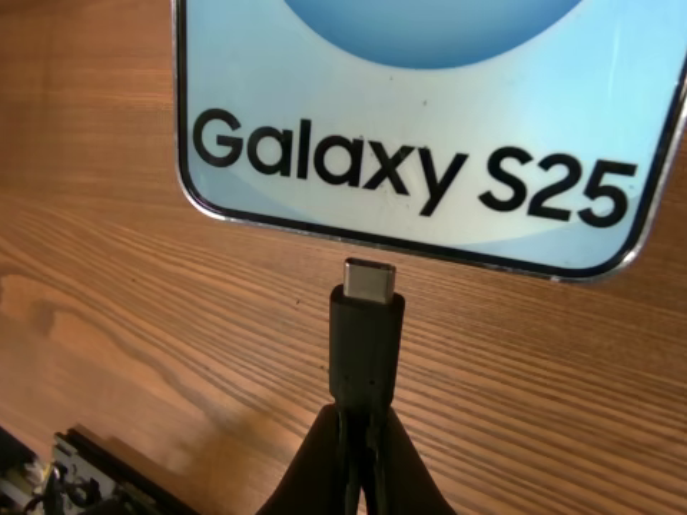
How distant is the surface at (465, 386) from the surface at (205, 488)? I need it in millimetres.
About 262 millimetres.
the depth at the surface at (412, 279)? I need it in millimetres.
I'd say 315 millimetres.
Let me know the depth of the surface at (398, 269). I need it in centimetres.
Depth: 32.1 centimetres.
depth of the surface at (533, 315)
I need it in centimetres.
It's 27.5 centimetres away.
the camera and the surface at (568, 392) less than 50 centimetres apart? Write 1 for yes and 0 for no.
1
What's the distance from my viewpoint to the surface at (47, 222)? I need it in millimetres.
It's 550 millimetres away.
